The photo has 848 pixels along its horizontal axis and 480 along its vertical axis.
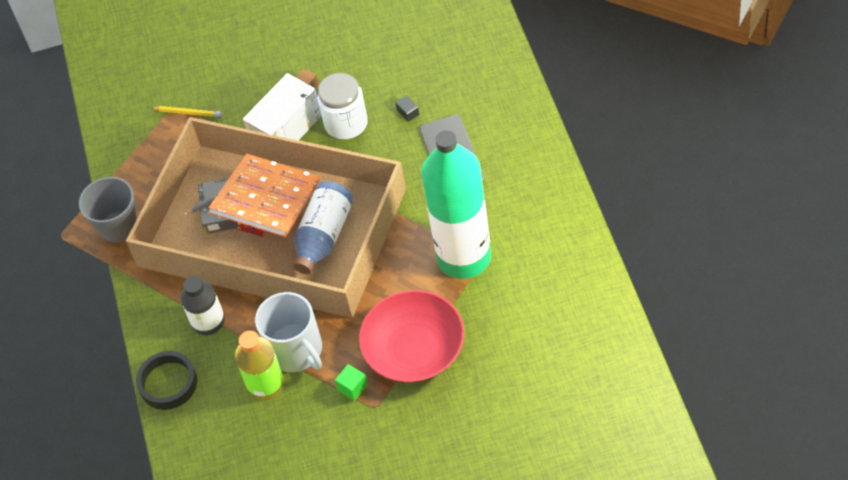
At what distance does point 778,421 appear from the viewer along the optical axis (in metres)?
3.395

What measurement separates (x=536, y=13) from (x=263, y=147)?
147.8 cm

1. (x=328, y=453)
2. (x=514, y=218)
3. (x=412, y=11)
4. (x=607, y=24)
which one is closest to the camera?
(x=328, y=453)

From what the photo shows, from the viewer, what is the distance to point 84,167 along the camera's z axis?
155.88 inches

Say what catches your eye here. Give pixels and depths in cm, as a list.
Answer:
- mug (290, 331): 260.6 cm
- jar (342, 106): 274.2 cm

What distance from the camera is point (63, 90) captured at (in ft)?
13.462

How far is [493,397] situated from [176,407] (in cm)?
49.2

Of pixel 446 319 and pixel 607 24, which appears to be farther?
pixel 607 24

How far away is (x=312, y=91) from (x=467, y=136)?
0.895ft

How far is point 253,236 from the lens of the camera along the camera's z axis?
2.717m

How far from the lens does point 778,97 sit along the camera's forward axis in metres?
3.860

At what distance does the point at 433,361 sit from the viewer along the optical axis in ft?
8.358

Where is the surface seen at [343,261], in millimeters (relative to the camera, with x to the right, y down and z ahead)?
(-130, 35, 2671)

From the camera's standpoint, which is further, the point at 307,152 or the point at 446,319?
the point at 307,152

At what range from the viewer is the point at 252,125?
9.071 ft

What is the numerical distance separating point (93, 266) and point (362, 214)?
1265 mm

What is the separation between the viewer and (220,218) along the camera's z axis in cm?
270.9

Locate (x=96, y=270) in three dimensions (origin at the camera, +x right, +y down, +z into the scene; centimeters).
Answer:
(-75.2, 7.0, 378.7)
